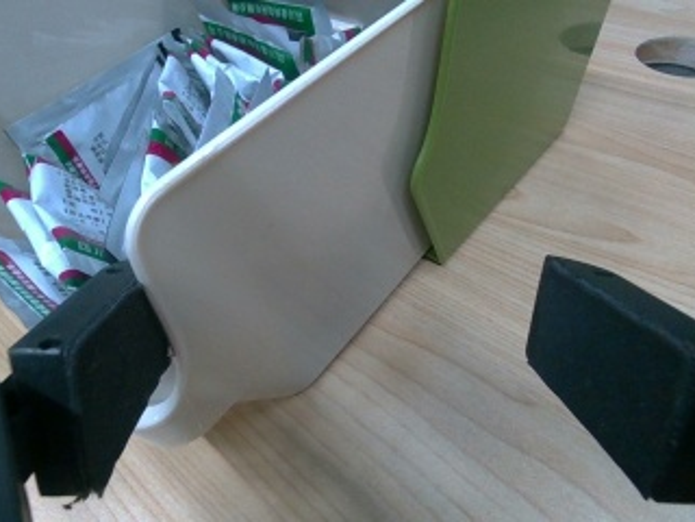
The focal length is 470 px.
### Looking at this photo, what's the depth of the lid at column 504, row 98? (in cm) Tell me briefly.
Roughly 17.0 cm.

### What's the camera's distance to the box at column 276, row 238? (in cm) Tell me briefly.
Roughly 9.4 cm from the viewpoint.

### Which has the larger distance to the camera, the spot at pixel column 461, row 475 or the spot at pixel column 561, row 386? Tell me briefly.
The spot at pixel column 461, row 475 lies farther out.

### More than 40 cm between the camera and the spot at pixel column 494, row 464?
no

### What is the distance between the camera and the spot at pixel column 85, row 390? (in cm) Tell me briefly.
I'd say 6.1 cm.

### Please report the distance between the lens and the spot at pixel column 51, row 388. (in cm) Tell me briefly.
The camera is 5.8 cm from the spot at pixel column 51, row 388.

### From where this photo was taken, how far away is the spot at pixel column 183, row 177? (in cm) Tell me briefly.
It's 6.9 cm away.

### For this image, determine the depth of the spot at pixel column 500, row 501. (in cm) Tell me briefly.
14.6 cm, roughly.

